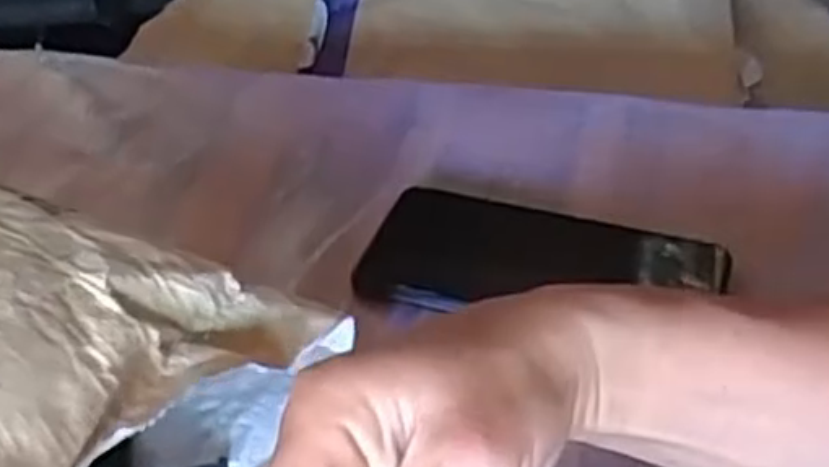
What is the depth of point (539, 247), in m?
0.481
